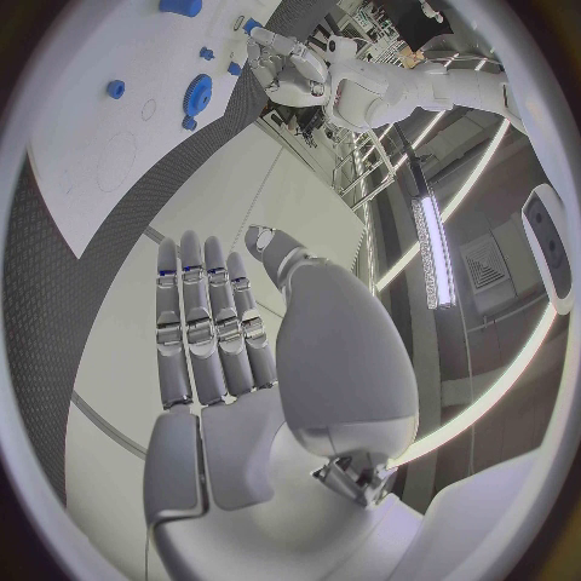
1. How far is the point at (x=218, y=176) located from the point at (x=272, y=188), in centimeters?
Roughly 42.7 cm
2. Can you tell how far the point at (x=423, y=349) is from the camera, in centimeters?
Roughly 156.5 cm
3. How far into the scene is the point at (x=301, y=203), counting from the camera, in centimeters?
Roughly 125.6 cm
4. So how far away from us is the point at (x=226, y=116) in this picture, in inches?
Roughly 13.6 in
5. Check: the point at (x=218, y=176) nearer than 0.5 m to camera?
No
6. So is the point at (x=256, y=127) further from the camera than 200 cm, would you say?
No
